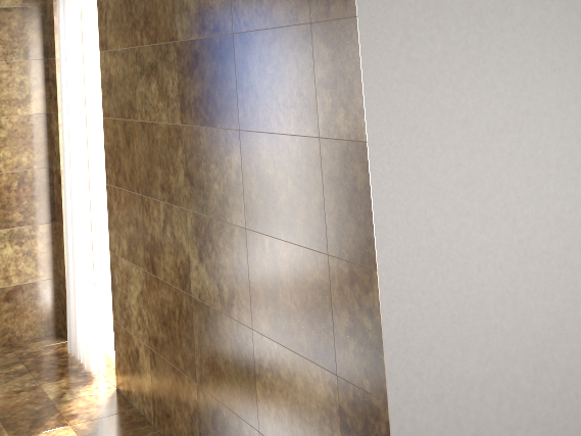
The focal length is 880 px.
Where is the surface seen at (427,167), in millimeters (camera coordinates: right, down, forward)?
(402, -146, 2663)

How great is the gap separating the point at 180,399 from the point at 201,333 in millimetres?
462

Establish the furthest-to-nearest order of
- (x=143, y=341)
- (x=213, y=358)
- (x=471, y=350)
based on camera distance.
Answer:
1. (x=143, y=341)
2. (x=213, y=358)
3. (x=471, y=350)

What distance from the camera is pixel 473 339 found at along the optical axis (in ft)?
9.20

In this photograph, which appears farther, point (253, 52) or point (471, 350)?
point (253, 52)

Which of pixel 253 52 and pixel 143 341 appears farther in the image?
pixel 143 341

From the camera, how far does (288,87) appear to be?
2919 mm

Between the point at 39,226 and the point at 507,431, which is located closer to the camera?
the point at 507,431

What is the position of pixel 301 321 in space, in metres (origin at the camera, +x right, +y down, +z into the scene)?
(0.04, 0.32, 3.07)

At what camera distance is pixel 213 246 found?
12.0 ft

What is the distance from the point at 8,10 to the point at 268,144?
3.29 m

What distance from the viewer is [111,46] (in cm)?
457

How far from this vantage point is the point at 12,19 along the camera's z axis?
18.6 feet

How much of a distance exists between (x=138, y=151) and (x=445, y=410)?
2146mm

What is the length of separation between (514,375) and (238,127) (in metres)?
1.23

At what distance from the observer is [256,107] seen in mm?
3149

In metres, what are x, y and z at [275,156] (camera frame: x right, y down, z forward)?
(-0.05, -0.21, 3.07)

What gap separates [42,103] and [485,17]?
152 inches

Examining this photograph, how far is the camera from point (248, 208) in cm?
332

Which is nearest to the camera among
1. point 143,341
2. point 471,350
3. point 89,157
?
point 471,350

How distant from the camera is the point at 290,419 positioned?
10.6 feet

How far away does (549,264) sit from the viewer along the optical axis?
9.60 feet

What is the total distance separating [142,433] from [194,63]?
1833mm
